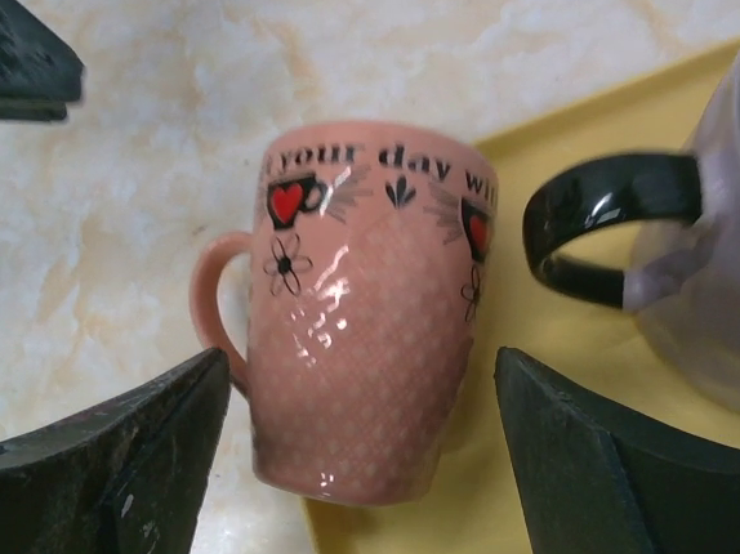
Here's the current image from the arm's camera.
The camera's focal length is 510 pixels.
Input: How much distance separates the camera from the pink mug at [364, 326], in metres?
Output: 0.11
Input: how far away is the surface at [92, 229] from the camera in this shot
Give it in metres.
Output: 0.22
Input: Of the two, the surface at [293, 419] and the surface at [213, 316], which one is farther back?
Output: surface at [213, 316]
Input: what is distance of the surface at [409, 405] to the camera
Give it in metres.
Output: 0.11
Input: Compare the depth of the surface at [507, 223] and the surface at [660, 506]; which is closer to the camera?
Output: surface at [660, 506]
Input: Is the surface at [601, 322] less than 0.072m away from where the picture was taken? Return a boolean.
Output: false
